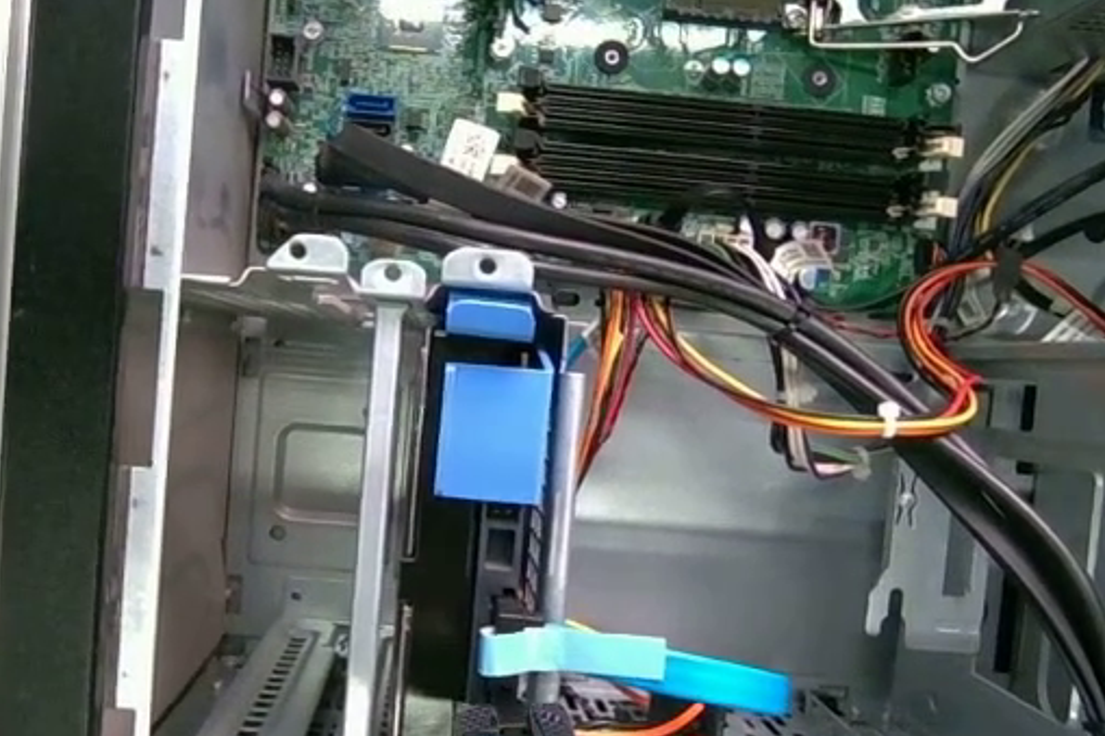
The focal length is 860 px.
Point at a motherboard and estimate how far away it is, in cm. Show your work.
Position in the image: (576, 33)
Endpoints: (263, 87), (954, 87)
Size in the image = 954 - 263 = 691 px
True size ≈ 24.3 cm
Depth = focal length × true size / size in the image = 860 × 24.3 / 691 = 30.2 cm
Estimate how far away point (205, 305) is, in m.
0.243
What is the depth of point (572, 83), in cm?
30.0
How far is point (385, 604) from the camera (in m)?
0.171
